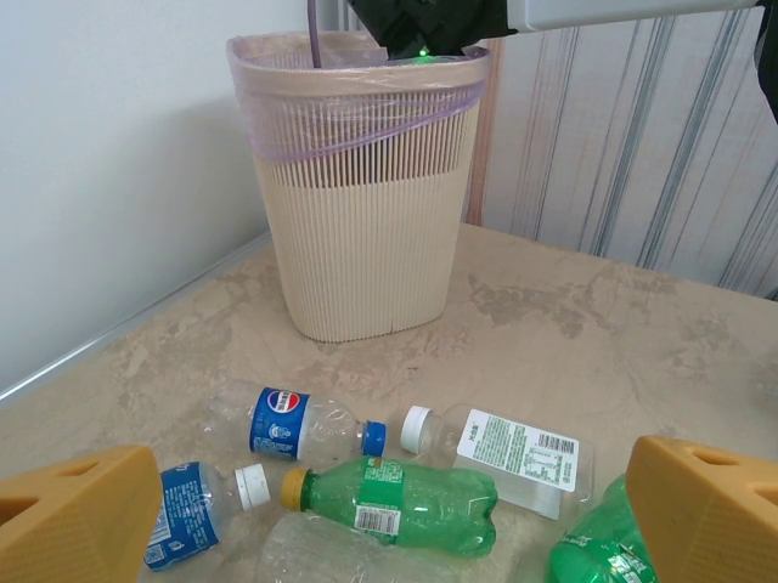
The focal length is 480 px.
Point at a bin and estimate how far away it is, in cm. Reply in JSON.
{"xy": [365, 232], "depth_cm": 47.3}
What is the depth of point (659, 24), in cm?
60.9
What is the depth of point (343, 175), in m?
0.431
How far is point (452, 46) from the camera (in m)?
0.425
